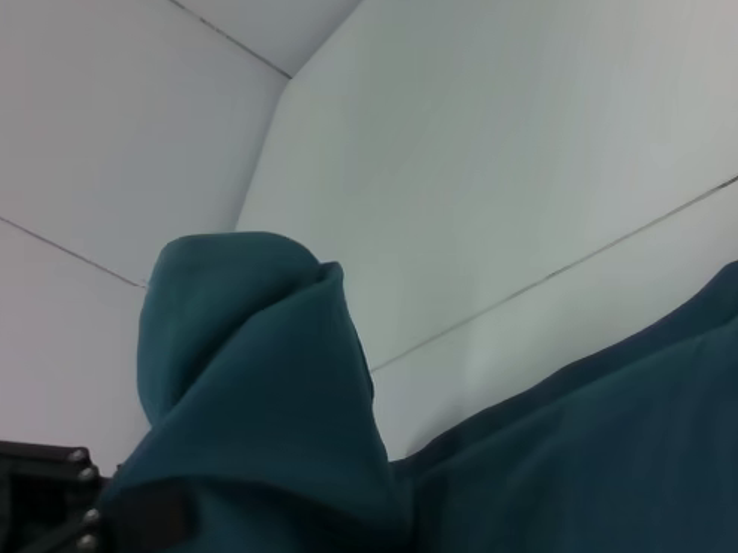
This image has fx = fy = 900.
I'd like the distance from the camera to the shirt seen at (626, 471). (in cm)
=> about 36.4 cm
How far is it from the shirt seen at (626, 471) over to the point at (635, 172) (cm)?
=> about 17.4 cm
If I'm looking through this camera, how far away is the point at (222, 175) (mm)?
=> about 1109 mm
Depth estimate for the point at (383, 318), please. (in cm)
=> about 64.1 cm
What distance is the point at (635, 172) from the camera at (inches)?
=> about 18.5 in
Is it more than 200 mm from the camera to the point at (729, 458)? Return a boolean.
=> true
